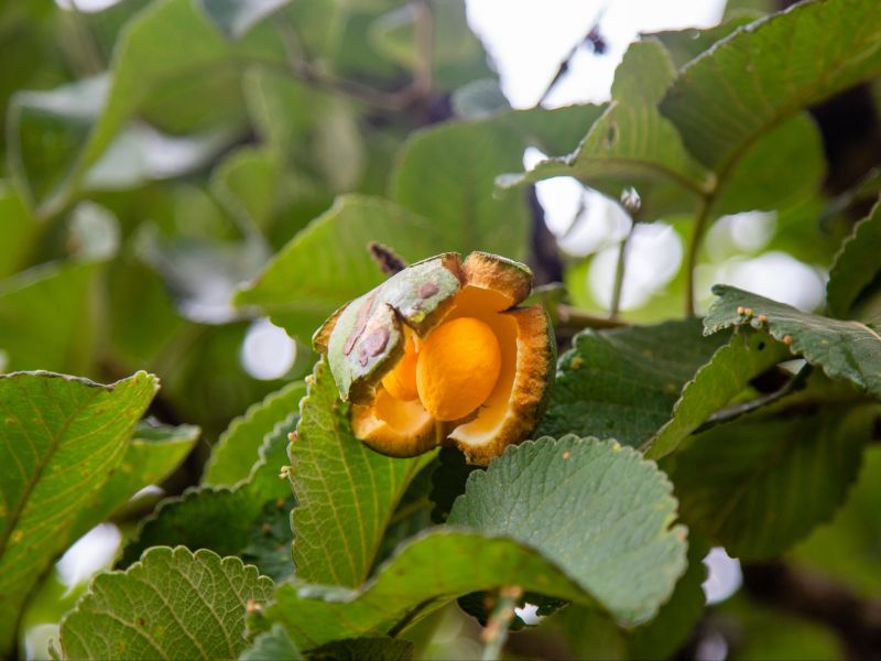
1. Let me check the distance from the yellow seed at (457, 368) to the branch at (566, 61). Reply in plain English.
The real-world distance between the yellow seed at (457, 368) and the branch at (566, 61) is approximately 0.142 m.
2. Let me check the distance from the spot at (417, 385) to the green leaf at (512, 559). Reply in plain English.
The real-world distance between the spot at (417, 385) and the green leaf at (512, 559) is approximately 0.062 m.
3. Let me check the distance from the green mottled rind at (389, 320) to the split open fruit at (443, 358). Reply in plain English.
The real-world distance between the green mottled rind at (389, 320) and the split open fruit at (443, 358) is approximately 0.020 m.
